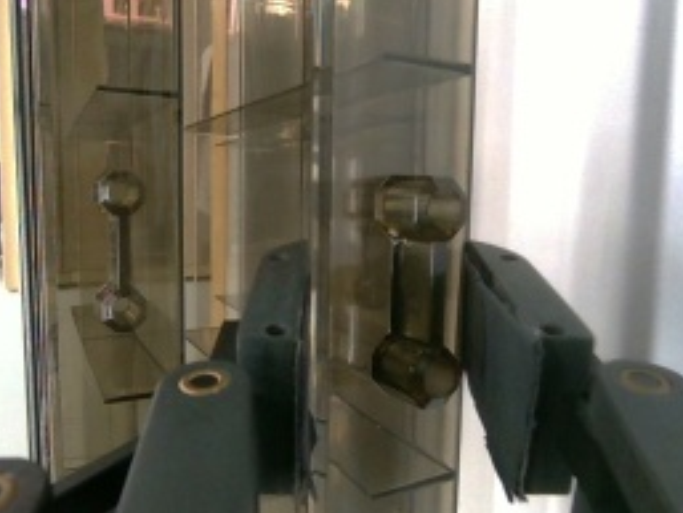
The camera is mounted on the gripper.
From the camera's viewpoint, the closer of the point at <585, 360> and the point at <485, 104> is the point at <585, 360>.
Relative to the camera, the point at <657, 75> sits at a depth of 11.3 centimetres.
From the viewpoint of this photo, the point at <679, 208> is 11.1 centimetres away.
Measured from the camera, the closer of the point at <487, 224> and the point at <548, 437> is the point at <548, 437>.
The point at <559, 59> appears at a camera distance of 13.2 centimetres.
The real-world distance between the point at <487, 224> and the point at <657, 75> is approximately 5.4 centimetres.
